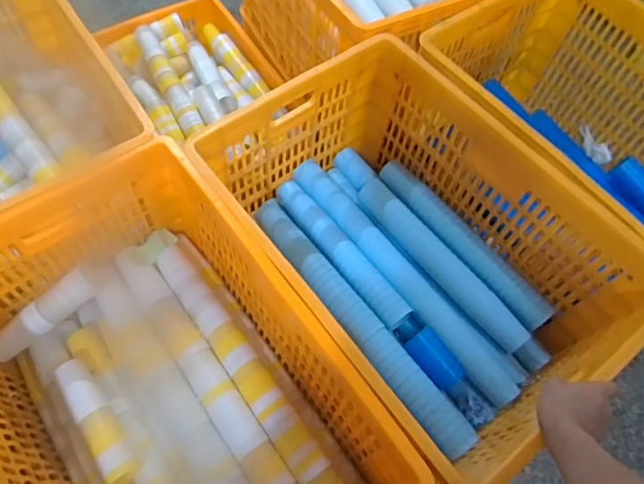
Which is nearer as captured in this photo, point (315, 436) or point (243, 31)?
point (315, 436)

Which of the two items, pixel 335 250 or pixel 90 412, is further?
pixel 335 250

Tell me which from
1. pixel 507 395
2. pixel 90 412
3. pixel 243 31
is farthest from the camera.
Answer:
pixel 243 31

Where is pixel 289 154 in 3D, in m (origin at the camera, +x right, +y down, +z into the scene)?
(-0.070, -0.179, 1.026)

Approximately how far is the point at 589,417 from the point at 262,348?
50.7 cm

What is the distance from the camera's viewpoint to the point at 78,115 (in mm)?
1105

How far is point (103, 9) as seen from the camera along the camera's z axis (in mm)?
1928

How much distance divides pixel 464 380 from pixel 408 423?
0.351 m

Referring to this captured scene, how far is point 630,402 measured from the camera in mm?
1558

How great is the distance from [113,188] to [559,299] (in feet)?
2.788

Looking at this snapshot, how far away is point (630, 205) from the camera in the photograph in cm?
124.2

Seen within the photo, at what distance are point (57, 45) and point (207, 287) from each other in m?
0.696

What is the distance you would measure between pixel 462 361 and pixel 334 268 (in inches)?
11.28

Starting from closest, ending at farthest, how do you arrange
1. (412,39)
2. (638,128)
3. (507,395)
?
(507,395)
(412,39)
(638,128)

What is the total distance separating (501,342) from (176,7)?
1.305m

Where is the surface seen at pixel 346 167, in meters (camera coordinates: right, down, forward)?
(0.052, -0.166, 1.124)

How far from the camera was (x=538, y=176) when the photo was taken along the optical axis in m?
0.867

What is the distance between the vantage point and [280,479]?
811mm

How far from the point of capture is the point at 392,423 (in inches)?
25.20

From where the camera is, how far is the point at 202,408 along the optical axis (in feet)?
2.746

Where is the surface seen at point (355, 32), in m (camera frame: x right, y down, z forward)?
(0.063, -0.406, 0.969)

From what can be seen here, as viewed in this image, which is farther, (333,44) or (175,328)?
(333,44)

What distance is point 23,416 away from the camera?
847mm
